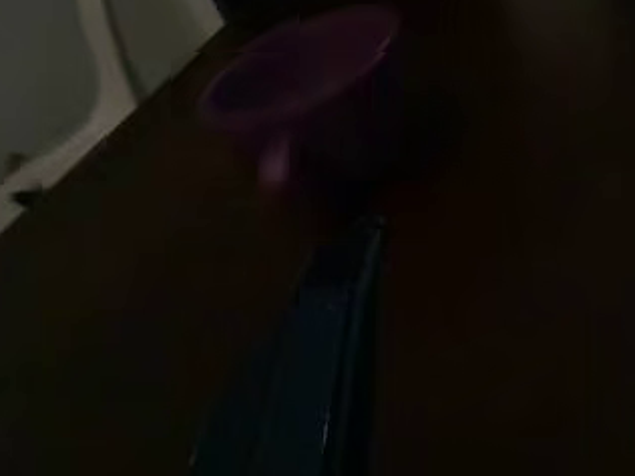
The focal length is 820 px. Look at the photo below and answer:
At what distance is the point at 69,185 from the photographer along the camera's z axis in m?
0.605

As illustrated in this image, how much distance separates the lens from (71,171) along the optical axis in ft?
2.061

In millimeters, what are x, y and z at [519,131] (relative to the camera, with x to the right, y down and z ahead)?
(97, -51, 381)

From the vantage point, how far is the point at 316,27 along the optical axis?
16.61 inches

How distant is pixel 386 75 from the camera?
37.1cm

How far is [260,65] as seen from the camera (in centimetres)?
41.5

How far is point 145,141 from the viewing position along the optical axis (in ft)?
2.032

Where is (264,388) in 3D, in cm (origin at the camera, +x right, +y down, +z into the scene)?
(-0.5, 1.4, 7.9)

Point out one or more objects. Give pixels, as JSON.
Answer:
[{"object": "cup", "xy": [302, 79]}]

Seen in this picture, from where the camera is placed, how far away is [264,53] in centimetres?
41.8

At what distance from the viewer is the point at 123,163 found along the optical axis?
597 millimetres
